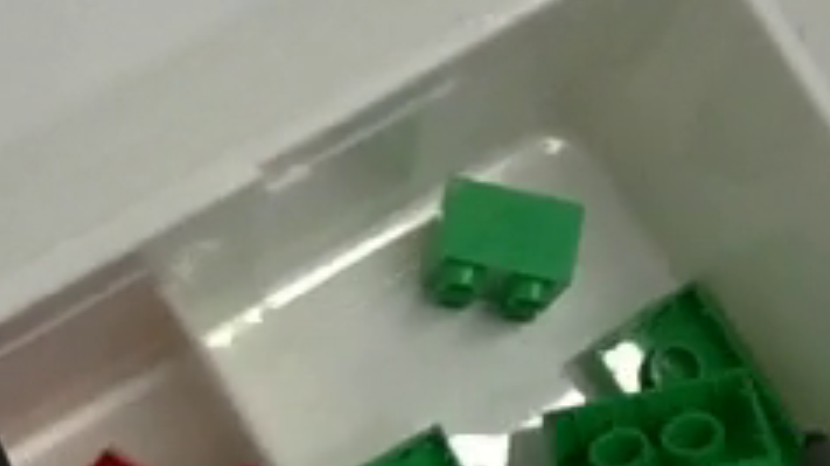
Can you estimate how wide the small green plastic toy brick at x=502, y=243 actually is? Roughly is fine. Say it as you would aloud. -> three centimetres
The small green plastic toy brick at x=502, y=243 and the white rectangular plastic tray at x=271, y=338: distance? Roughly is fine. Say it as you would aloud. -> six centimetres
